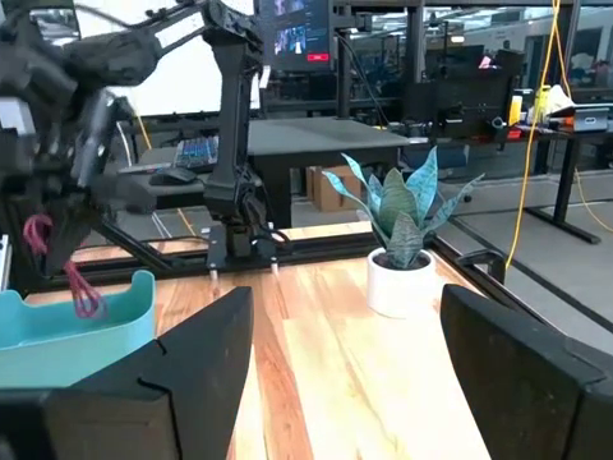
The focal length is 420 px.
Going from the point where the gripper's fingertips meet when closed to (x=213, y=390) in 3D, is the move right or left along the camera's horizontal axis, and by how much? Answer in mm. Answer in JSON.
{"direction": "left", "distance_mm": 29}

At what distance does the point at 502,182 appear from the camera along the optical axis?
147.47 inches

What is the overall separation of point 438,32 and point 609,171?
99.94 inches

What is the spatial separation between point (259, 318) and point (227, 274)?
15.6 cm

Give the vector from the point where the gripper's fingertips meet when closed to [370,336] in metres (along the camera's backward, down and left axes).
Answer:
(-0.442, 0.124, -0.074)

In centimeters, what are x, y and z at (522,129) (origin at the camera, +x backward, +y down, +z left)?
(-239.2, -58.7, -126.8)

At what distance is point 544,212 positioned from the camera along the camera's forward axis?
330.0 centimetres

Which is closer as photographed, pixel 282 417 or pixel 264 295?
pixel 282 417

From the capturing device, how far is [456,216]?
333.4 centimetres

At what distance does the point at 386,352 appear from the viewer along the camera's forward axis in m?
0.521

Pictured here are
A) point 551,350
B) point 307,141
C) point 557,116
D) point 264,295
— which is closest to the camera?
point 551,350

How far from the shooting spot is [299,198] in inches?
143.14

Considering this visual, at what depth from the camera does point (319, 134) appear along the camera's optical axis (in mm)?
1306

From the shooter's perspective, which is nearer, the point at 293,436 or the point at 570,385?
the point at 570,385

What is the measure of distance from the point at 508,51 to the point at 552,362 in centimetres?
258.8

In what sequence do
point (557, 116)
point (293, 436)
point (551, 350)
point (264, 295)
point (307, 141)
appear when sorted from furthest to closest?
point (557, 116) > point (307, 141) > point (264, 295) > point (293, 436) > point (551, 350)

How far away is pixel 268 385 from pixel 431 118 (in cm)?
220.0

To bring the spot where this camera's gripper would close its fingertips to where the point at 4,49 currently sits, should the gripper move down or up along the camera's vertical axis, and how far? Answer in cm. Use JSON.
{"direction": "up", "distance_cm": 18.9}

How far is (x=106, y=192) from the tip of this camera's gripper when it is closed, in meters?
0.392

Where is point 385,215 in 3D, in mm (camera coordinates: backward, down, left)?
(-539, -19, -103)

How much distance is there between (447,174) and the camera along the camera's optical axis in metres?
3.565

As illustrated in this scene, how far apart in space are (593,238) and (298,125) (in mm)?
2464

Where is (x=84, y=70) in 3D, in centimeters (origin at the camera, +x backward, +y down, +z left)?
(-42.2, -16.2, 22.5)

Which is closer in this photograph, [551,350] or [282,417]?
[551,350]

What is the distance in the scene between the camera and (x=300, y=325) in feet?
1.908

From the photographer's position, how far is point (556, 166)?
3.941 m

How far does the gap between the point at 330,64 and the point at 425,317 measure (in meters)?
0.752
